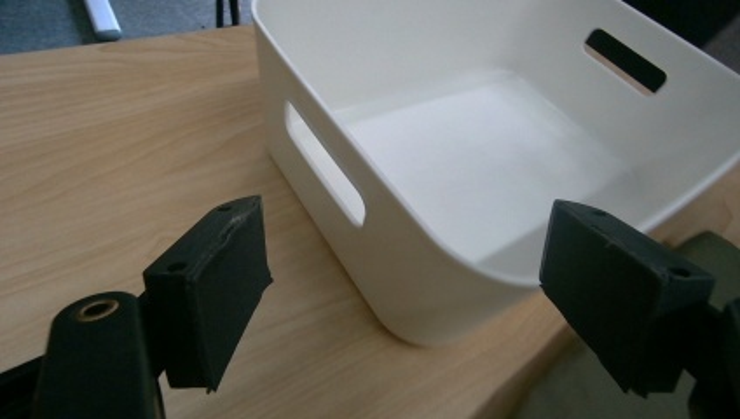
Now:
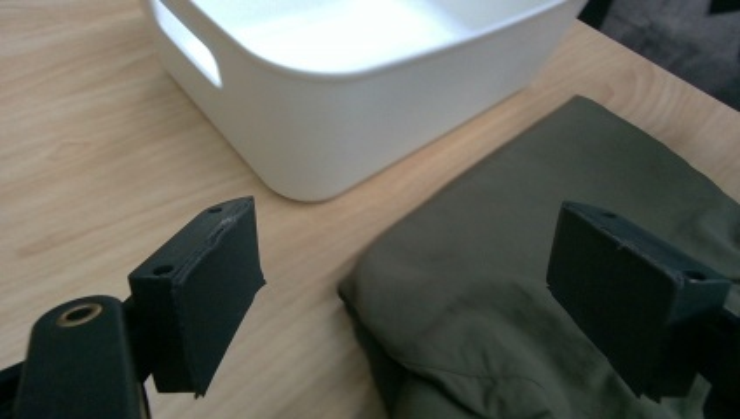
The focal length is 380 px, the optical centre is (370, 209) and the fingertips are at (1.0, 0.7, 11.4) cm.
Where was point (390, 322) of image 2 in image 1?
out of view
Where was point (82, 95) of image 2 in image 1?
[182, 175]
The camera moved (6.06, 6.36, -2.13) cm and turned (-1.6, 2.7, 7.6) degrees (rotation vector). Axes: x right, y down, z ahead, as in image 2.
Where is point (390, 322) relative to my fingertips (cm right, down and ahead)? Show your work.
In image 1: out of view, so can't triangulate
Depth ≈ 15.8 cm
Right of the camera = (x - centre x) · depth / focal length = (390 - 370) · 15.8 / 380 = 0.8 cm
Down from the camera = (y - centre y) · depth / focal length = (322 - 209) · 15.8 / 380 = 4.7 cm
From the fingertips = (right, down, depth) - fingertips = (0.8, 4.7, 15.8) - (1.0, 0.7, 11.4) = (-0.2, 4.0, 4.4) cm
Between the fingers? no
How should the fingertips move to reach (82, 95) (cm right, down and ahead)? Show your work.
In image 1: (182, 175)
Lens distortion: small
Without the rotation = (182, 175) rotated by (1.6, -2.7, -7.6) degrees = (155, 190)
Shift in y = 190 - 95 = 95 px
Pixels from centre = 190 - 209 = -19 px
Depth = (focal length · move down - pixels from centre · move ahead) / shift = (380 · 6.36 - (-19) · (-2.13)) / 95 = (2416.8 - 40.47) / 95 = 2376.33 / 95 = 25.0 cm
Right of the camera ≈ -19.1 cm
Down from the camera ≈ -7.7 cm
From the fingertips = (right, down, depth) - fingertips = (-19.1, -7.7, 25.0) - (1.0, 0.7, 11.4) = (-20.1, -8.4, 13.6) cm
Between the fingers? no
